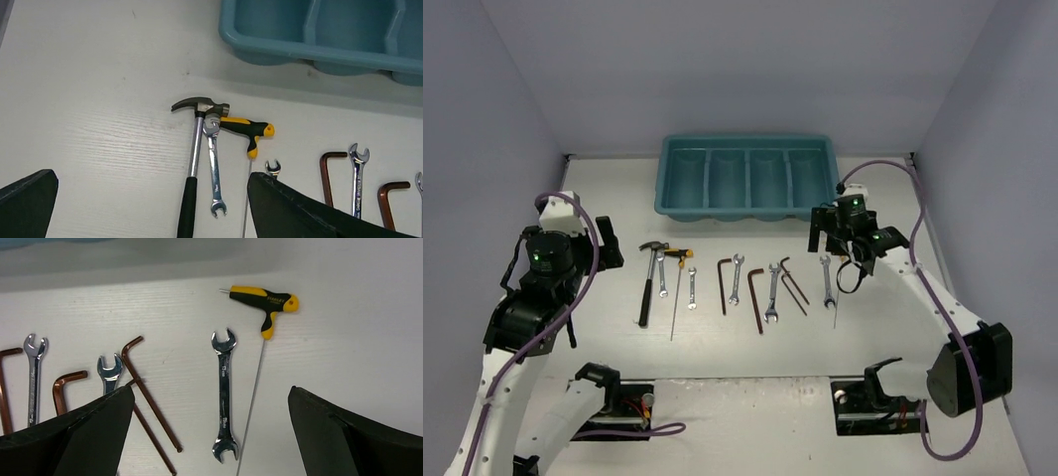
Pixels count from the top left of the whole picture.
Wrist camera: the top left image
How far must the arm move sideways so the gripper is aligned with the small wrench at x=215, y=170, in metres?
0.074 m to the right.
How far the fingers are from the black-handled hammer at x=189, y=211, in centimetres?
About 27.8 cm.
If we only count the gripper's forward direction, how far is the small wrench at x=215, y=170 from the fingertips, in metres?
About 0.169 m.
